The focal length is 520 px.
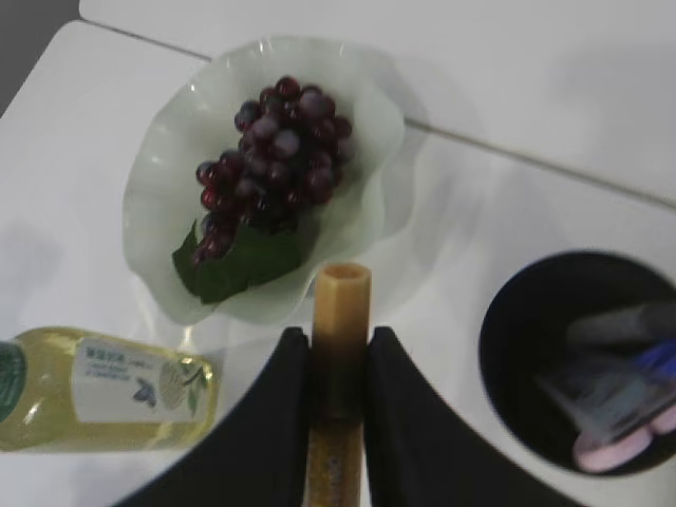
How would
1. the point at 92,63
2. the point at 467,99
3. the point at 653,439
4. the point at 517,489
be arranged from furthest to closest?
the point at 92,63 → the point at 467,99 → the point at 653,439 → the point at 517,489

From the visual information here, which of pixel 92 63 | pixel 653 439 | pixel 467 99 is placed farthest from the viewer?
pixel 92 63

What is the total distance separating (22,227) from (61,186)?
5.7 cm

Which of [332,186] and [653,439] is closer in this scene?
[653,439]

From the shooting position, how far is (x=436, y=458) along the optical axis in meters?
0.069

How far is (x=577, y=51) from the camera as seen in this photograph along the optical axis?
0.356 meters

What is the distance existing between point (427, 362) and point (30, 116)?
51.9cm

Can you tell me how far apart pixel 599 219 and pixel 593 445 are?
6.66 inches

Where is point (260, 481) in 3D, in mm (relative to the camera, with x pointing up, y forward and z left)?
(-30, 64, 10)

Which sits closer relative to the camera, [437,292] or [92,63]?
[437,292]

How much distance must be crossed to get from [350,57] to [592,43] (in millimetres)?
164

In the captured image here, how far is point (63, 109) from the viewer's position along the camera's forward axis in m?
0.561

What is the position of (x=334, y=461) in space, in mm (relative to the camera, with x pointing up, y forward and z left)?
(-48, 111, 1)

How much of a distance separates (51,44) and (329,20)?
1.205 ft

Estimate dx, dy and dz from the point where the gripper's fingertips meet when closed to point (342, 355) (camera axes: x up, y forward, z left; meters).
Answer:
(0.000, -0.015, -0.002)

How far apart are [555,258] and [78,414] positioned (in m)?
0.241

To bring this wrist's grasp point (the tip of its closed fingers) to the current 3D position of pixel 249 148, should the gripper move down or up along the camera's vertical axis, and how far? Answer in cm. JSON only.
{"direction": "up", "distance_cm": 8.2}

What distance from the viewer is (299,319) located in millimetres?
370

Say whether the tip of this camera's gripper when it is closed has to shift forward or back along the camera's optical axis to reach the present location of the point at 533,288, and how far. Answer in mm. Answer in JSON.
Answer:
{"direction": "forward", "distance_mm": 111}

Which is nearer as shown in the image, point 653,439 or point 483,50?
point 653,439

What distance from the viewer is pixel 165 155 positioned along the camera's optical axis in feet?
1.368

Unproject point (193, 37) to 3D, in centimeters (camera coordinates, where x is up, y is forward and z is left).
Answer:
(19.4, 51.6, 14.5)

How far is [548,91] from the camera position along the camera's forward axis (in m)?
0.356

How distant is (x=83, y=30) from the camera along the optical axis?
59.6cm

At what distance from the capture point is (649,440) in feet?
0.577

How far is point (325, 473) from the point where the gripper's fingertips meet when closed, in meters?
0.028

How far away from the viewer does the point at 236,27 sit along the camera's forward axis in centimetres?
49.7
